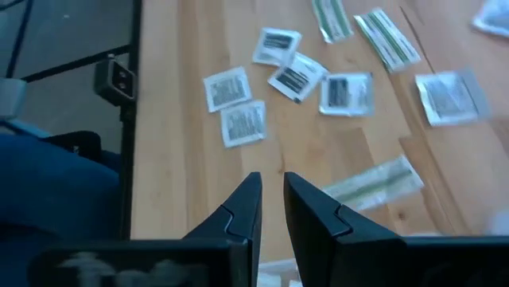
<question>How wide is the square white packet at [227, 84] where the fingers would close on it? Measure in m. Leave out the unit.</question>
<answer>0.056</answer>
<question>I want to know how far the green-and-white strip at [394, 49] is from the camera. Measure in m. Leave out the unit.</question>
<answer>0.295</answer>
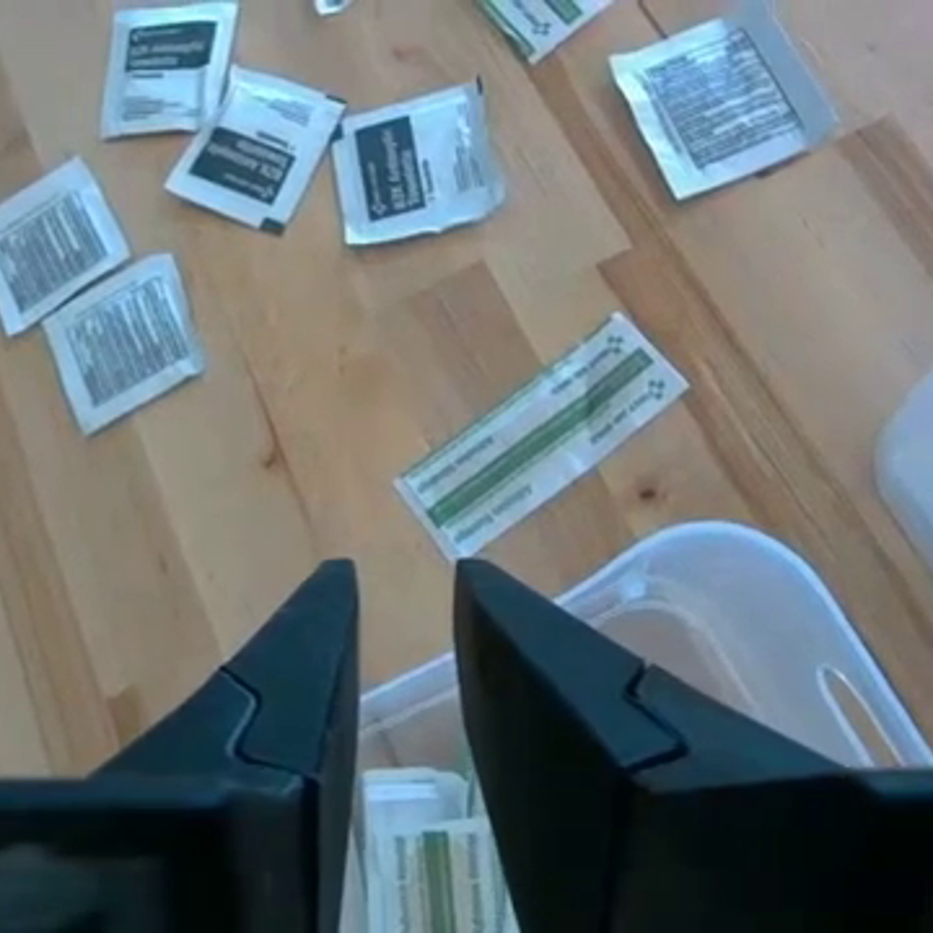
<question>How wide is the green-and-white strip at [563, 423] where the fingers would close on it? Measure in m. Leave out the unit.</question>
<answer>0.033</answer>
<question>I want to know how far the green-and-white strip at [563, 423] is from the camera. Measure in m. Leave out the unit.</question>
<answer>0.264</answer>
